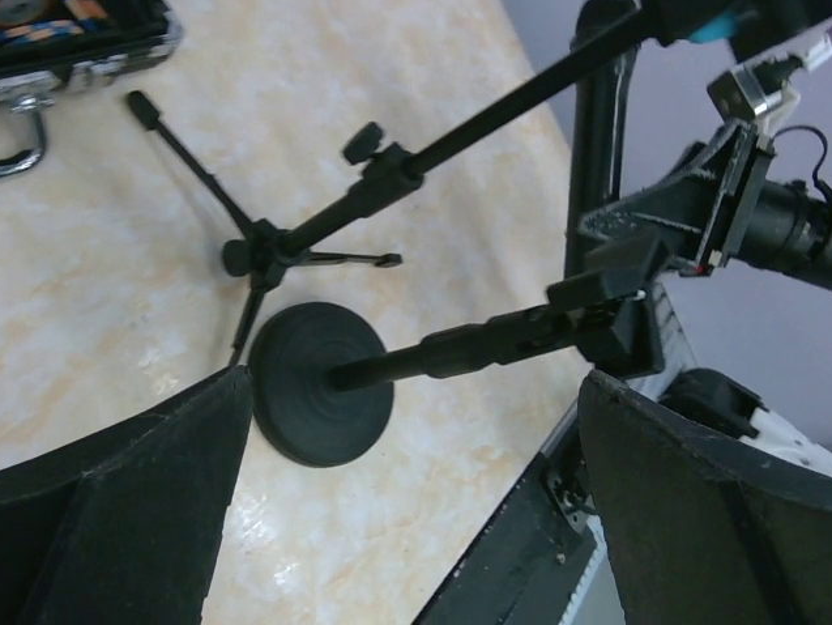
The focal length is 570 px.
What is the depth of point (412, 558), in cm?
40.0
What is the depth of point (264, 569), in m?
0.328
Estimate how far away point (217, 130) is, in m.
0.375
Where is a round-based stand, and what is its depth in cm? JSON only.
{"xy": [320, 422], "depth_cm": 35.8}
